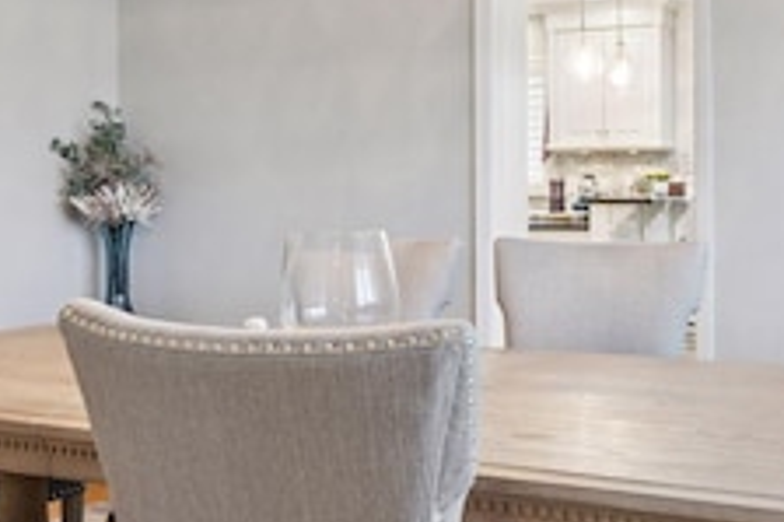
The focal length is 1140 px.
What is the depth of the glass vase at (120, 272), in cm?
462.1
